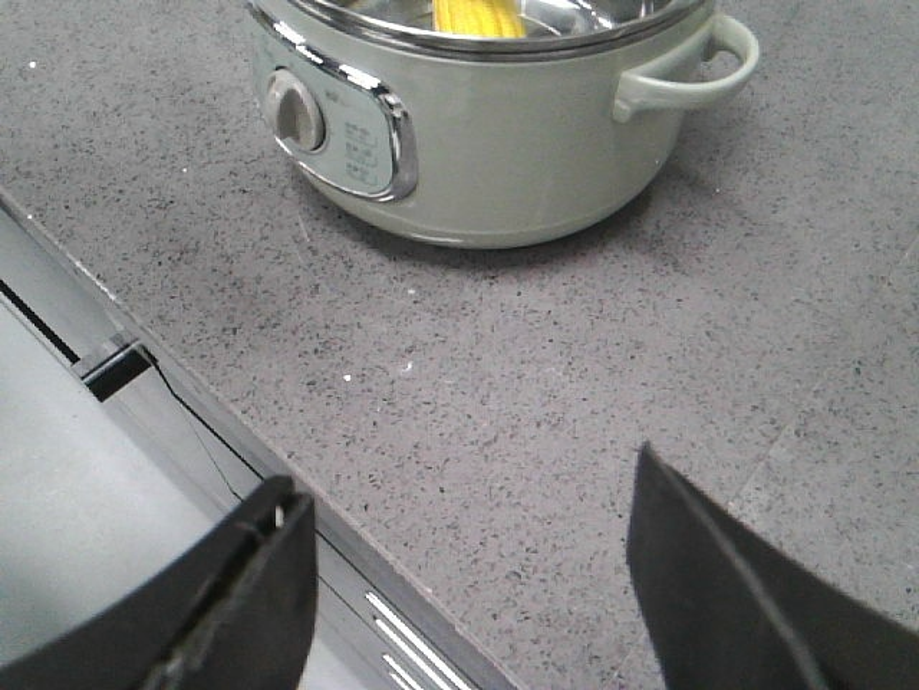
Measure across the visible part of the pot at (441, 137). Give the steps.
Real size ≈ 20.9 cm
Edge pixels: (269, 124), (679, 124)
Size in pixels = 679 − 269 = 410 px
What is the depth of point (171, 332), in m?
0.368
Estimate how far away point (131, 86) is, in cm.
47.9
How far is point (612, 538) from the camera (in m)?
0.313
